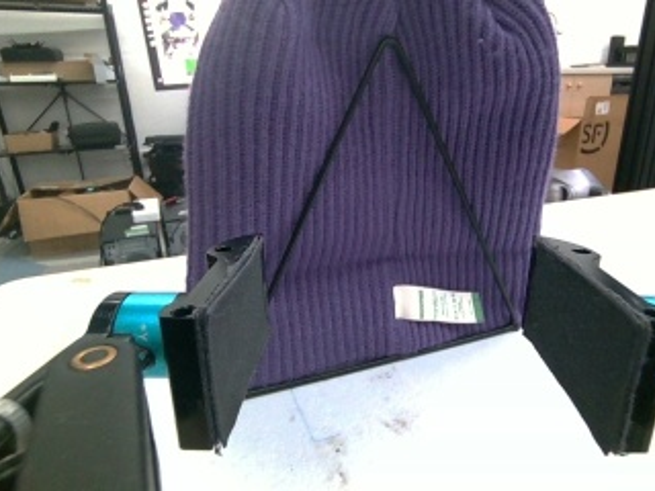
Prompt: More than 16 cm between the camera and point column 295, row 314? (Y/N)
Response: Y

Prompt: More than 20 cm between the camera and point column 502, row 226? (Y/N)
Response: Y

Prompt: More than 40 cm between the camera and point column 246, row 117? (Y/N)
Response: N

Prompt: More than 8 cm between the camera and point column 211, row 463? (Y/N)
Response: Y

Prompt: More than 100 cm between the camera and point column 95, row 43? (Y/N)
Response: Y

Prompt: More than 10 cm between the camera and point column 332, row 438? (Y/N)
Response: Y

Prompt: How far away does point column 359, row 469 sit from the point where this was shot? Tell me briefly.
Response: Point column 359, row 469 lies at roughly 19.0 cm from the camera.

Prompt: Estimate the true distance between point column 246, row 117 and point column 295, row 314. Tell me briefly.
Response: The distance from point column 246, row 117 to point column 295, row 314 is 10.7 cm.

